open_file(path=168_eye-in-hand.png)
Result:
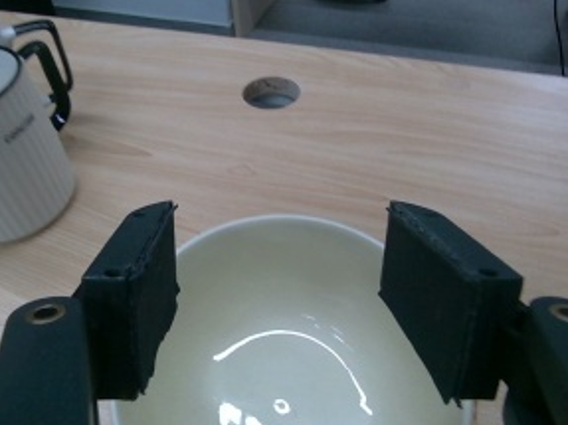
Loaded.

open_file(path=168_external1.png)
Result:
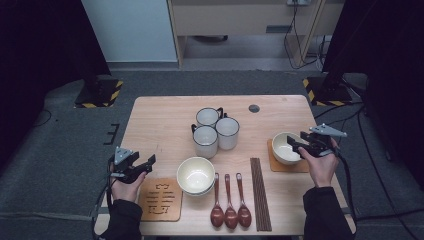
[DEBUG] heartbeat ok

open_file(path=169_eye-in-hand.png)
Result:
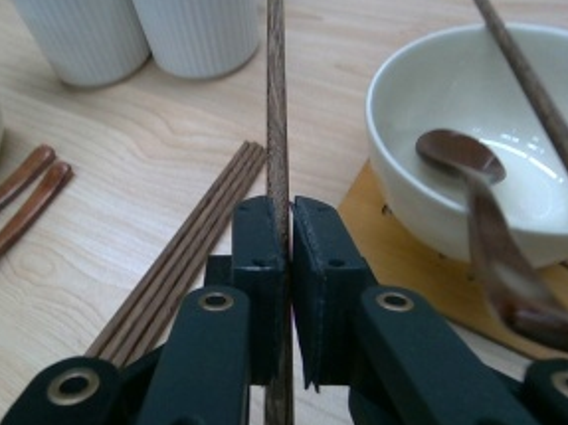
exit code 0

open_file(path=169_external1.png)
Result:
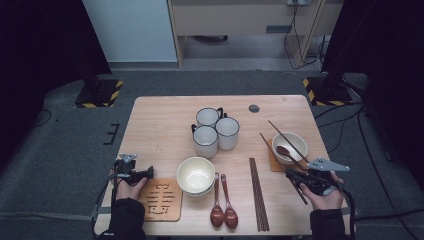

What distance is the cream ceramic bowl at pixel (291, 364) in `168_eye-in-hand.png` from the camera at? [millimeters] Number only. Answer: 207
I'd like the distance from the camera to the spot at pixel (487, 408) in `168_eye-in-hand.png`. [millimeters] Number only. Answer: 203
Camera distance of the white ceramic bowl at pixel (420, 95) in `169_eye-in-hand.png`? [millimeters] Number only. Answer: 228
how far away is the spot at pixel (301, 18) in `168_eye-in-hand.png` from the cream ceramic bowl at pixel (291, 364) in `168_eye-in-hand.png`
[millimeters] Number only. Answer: 1724
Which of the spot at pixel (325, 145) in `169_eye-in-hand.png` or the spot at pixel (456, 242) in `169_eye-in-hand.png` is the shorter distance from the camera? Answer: spot at pixel (456, 242) in `169_eye-in-hand.png`
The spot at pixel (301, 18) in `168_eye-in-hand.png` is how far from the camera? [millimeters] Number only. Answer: 1709
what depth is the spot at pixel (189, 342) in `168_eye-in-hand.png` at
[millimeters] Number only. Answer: 192
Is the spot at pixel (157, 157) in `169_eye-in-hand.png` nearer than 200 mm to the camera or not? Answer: no
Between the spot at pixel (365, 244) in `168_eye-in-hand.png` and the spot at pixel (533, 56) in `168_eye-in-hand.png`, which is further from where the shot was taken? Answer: spot at pixel (533, 56) in `168_eye-in-hand.png`
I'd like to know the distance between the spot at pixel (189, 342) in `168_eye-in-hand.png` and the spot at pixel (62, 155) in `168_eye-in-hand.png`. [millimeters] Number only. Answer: 164
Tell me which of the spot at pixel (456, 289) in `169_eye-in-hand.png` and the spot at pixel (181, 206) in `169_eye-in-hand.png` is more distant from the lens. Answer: spot at pixel (181, 206) in `169_eye-in-hand.png`
